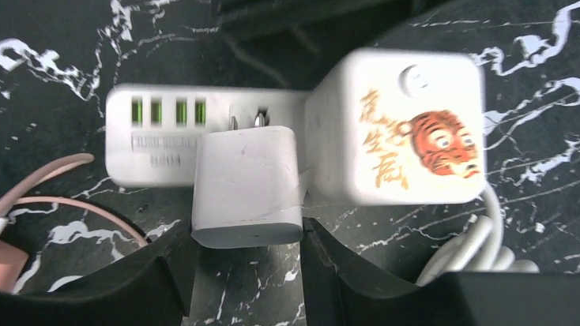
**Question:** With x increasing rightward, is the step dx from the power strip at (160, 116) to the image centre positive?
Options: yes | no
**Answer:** yes

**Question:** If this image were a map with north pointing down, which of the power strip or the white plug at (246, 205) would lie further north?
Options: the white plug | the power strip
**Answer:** the white plug

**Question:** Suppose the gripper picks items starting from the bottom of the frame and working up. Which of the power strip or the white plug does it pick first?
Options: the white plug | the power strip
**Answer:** the white plug

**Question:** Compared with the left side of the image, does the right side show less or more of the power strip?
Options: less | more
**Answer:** less

